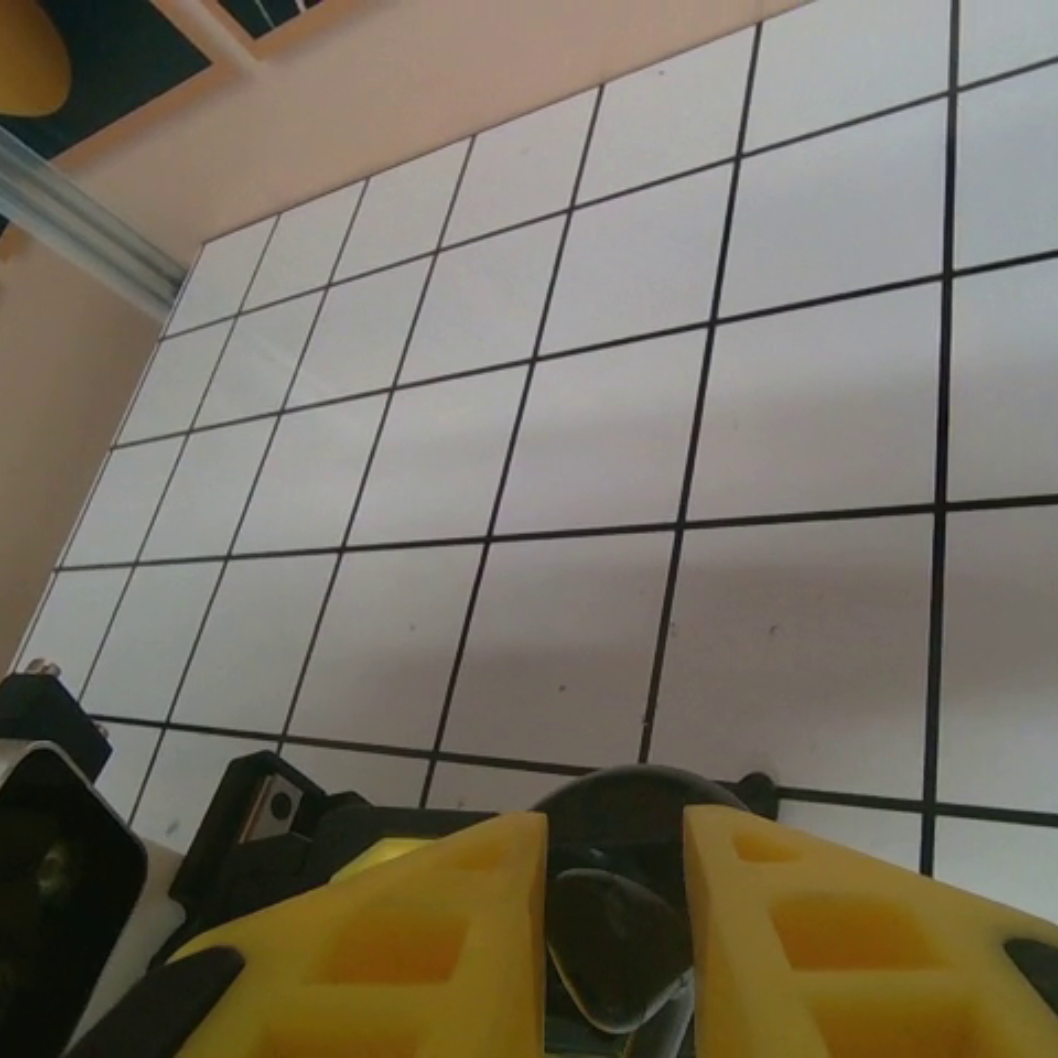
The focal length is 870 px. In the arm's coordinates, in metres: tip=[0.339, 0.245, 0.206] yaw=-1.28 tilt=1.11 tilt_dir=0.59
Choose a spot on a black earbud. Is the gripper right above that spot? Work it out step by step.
Black earbud: pixel (611, 944)
Where the gripper would land: (641, 869)
Offset right in the image ≈ -0.004 m
Offset up in the image ≈ -0.007 m
Image right, in the arm's axes = (cos(yaw), sin(yaw)) = (cos(-1.28), sin(-1.28)) = (0.287, -0.958)
Image up, in the arm's axes = (-sin(yaw), cos(yaw)) = (0.958, 0.287)
Move = offset right × image right + offset up × image up = -0.004 × (0.287, -0.958) + (-0.007) × (0.958, 0.287) = (-0.008, 0.002) m
New position = tip + move = (0.339, 0.245) + (-0.008, 0.002) = (0.331, 0.247) m
Distance to move = √((-0.008)² + 0.002²) = 0.008 m
Lined up (within 0.02 m)? 0.008 < 0.02, so yes
